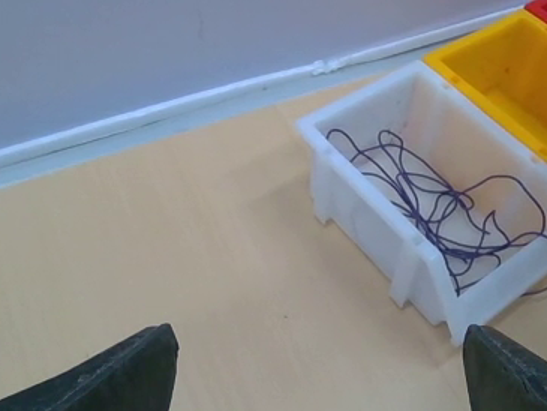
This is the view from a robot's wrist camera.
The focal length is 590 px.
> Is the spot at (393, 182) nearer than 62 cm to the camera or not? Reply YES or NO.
YES
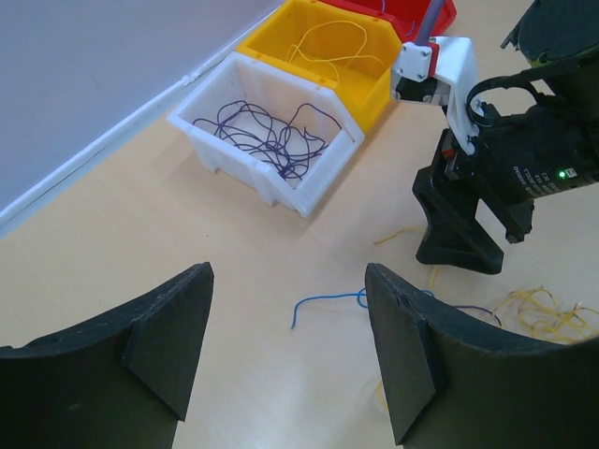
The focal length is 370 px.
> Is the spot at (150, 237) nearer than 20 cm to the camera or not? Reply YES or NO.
NO
